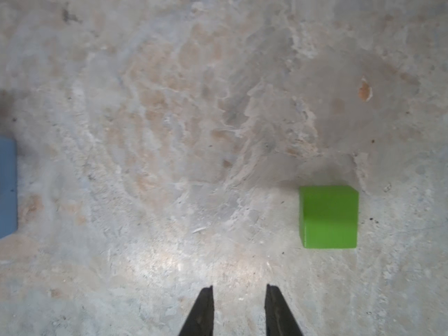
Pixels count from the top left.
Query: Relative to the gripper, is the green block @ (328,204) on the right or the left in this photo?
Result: right
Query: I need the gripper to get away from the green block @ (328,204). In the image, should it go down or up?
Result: down
